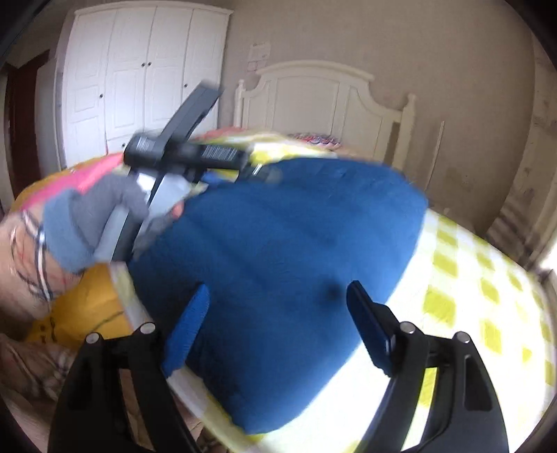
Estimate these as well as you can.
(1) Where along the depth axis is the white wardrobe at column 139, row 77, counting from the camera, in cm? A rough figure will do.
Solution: Somewhere near 128 cm.
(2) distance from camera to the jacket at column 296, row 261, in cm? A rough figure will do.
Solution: 14 cm, roughly.
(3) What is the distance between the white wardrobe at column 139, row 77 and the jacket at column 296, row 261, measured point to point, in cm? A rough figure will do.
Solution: Roughly 221 cm.
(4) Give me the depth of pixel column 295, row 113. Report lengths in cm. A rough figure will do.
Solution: Roughly 141 cm.
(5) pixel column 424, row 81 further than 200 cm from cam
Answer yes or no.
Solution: no
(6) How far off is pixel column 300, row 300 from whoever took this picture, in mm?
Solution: About 127 mm from the camera.
